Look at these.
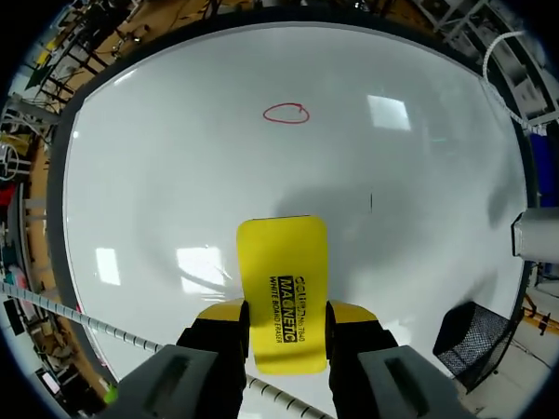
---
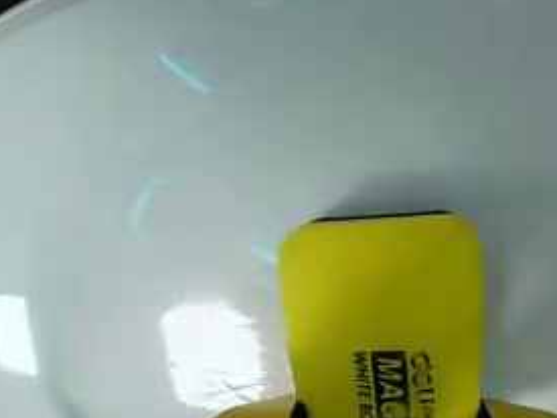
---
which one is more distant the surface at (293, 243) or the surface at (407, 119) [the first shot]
The surface at (407, 119) sits farther back.
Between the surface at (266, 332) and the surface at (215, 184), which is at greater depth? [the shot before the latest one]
Probably the surface at (215, 184).
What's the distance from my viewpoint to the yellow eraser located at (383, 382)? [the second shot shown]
Approximately 9.1 cm.
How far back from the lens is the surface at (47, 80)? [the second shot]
Its depth is about 16.2 cm.
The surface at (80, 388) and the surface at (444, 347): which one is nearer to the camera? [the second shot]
Going with the surface at (444, 347).
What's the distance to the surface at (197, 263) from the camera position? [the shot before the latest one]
Approximately 16.4 cm.
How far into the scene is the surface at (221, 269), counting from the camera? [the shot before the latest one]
The surface at (221, 269) sits about 16.3 cm away.
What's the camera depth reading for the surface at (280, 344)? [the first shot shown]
Approximately 9.2 cm.
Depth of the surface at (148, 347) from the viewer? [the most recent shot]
I'd say 14.7 cm.
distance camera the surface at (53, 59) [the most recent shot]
Roughly 16.2 cm.
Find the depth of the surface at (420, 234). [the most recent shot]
Approximately 9.0 cm.
